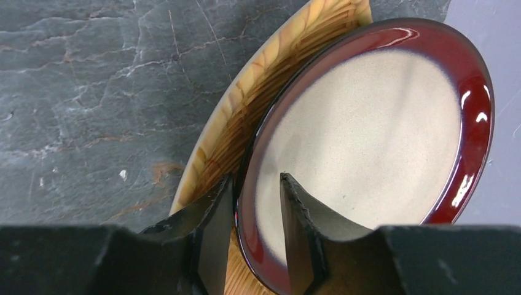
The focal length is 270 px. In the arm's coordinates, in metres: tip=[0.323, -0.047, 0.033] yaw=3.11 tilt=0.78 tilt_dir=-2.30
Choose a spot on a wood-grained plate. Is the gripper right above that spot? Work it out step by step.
Wood-grained plate: pixel (258, 92)
Going straight down, the gripper lands at: (255, 178)
Gap right in the picture: about 0.000 m
Gap up in the picture: about 0.048 m
Picture right, in the arm's axes = (cos(yaw), sin(yaw)) = (cos(3.11), sin(3.11)) = (-1.000, 0.032)
Picture up, in the arm's axes = (-sin(yaw), cos(yaw)) = (-0.032, -1.000)
Move = gap right * picture right + gap up * picture up = 0.000 * (-1.000, 0.032) + 0.048 * (-0.032, -1.000) = (-0.002, -0.048) m
Goal = tip + move = (0.323, -0.047) + (-0.002, -0.048) = (0.321, -0.095) m
Length of the move = sqrt((-0.002)^2 + (-0.048)^2) = 0.048 m
Lined up (within 0.02 m)? 0.048 >= 0.02, so no
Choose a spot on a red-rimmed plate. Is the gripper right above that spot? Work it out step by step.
Red-rimmed plate: pixel (368, 135)
Going straight down, the gripper lands at: (255, 178)
Gap right in the picture: about 0.086 m
Gap up in the picture: about 0.015 m
Picture right, in the arm's axes = (cos(yaw), sin(yaw)) = (cos(3.11), sin(3.11)) = (-1.000, 0.032)
Picture up, in the arm's axes = (-sin(yaw), cos(yaw)) = (-0.032, -1.000)
Move = gap right * picture right + gap up * picture up = 0.086 * (-1.000, 0.032) + 0.015 * (-0.032, -1.000) = (-0.086, -0.012) m
Goal = tip + move = (0.323, -0.047) + (-0.086, -0.012) = (0.237, -0.059) m
Length of the move = sqrt((-0.086)^2 + (-0.012)^2) = 0.087 m
Lined up (within 0.02 m)? 0.087 >= 0.02, so no
